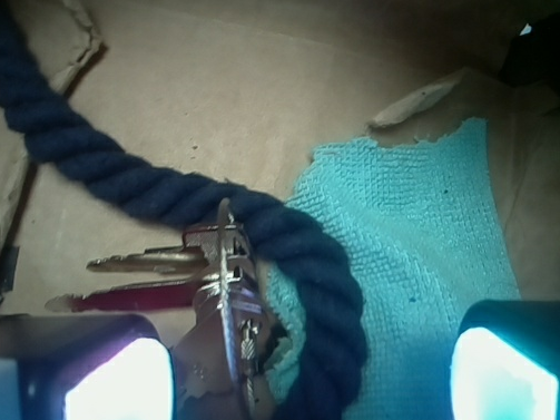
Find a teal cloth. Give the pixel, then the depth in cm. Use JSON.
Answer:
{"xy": [422, 240], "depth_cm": 11.0}

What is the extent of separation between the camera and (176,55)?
0.403 feet

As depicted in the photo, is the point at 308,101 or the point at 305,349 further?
the point at 308,101

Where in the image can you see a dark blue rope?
[156,188]

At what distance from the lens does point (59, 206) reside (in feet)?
0.365

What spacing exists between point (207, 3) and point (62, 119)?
0.063 metres

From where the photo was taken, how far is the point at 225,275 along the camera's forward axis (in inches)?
4.09

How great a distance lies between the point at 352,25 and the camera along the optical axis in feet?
0.414

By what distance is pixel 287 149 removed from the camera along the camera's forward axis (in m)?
0.121

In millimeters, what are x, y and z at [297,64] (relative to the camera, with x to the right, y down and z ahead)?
(6, -50, 125)

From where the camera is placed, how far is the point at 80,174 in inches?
4.00

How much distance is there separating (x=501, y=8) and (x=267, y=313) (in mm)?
125

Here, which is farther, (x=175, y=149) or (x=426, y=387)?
(x=175, y=149)

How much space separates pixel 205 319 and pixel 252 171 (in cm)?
4.8

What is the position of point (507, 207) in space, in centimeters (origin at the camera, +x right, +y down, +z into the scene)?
(7.2, -0.1, 11.3)

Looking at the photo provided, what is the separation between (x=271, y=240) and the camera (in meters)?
0.103

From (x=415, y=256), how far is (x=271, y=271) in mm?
41

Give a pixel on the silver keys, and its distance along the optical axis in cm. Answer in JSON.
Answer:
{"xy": [216, 284], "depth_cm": 10.5}

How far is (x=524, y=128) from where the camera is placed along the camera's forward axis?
0.114 metres
